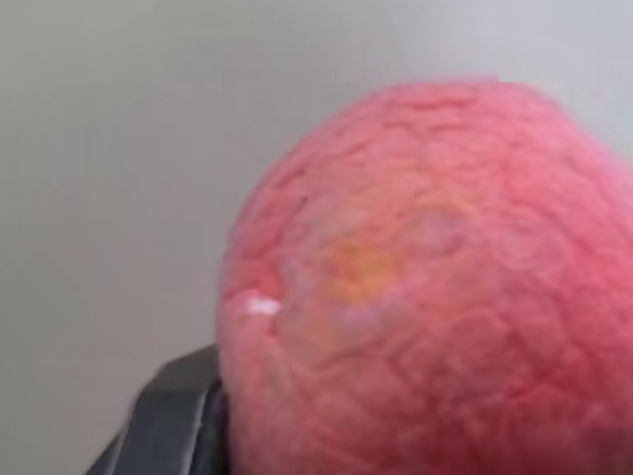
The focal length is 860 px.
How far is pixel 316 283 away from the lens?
0.223 feet

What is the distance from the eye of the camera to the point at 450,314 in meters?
0.061

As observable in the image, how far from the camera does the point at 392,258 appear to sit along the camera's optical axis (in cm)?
6.5

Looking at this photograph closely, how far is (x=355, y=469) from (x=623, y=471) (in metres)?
0.020

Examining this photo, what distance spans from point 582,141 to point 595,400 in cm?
2.5

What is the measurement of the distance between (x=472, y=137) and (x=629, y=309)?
1.9cm

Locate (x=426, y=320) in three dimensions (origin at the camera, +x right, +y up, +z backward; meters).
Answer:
(0.008, -0.006, -0.061)

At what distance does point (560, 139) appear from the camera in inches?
2.89

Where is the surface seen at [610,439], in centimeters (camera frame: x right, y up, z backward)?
(2.2, -1.5, -6.1)

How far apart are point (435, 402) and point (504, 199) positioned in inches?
0.69

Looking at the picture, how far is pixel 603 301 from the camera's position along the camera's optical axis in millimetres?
63

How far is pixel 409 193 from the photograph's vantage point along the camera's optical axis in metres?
0.068

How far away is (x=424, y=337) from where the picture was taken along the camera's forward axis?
2.38 inches

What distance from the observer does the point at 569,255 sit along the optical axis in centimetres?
6.4

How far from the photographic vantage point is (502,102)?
0.249ft

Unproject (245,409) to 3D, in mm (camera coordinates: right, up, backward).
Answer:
(-6, -14, -69)
